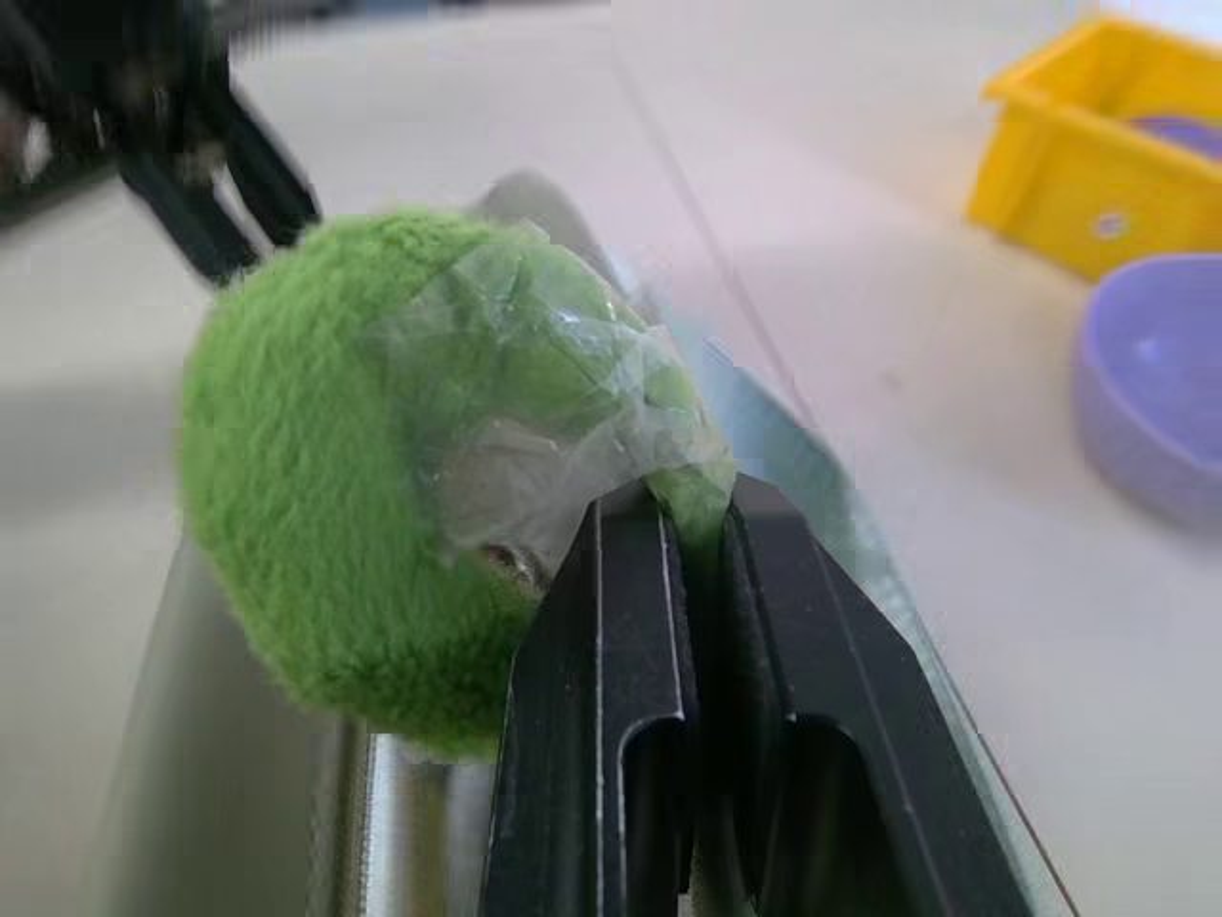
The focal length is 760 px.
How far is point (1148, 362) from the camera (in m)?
0.339
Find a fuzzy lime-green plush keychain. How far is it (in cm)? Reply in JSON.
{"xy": [327, 518], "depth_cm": 8.1}
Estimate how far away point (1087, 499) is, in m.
0.308
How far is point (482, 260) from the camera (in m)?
0.088
